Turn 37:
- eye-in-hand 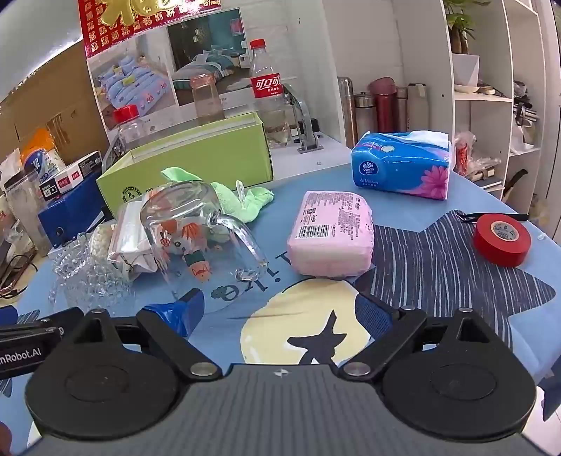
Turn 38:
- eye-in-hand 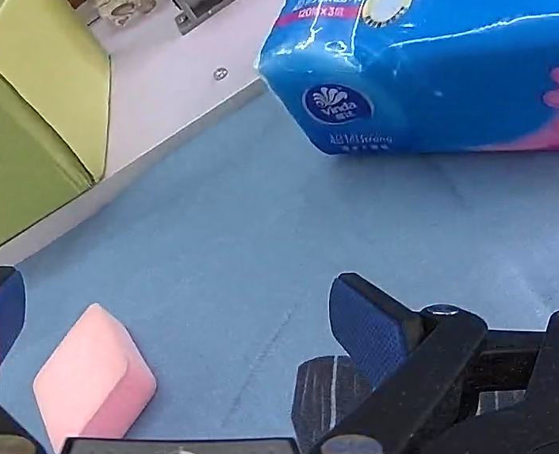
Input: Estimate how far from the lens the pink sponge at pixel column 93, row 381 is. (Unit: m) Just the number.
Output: 0.195
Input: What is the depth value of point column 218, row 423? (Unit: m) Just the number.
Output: 0.183
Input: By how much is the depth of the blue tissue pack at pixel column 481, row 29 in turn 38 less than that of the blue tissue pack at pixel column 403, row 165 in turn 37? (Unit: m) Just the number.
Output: 0.138
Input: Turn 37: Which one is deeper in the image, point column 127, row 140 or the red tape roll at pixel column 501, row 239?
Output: point column 127, row 140
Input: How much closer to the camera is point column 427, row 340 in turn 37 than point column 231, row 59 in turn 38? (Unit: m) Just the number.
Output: 0.218
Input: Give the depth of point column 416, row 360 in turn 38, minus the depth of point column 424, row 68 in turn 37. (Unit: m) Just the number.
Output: -0.440
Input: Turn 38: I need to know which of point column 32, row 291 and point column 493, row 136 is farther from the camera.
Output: point column 32, row 291
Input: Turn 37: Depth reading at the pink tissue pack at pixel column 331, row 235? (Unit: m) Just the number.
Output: 0.212
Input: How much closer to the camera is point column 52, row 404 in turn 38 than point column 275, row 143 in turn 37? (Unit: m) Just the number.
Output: 0.336
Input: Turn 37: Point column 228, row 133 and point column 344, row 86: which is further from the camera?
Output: point column 344, row 86
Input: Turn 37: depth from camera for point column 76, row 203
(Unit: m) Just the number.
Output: 0.384
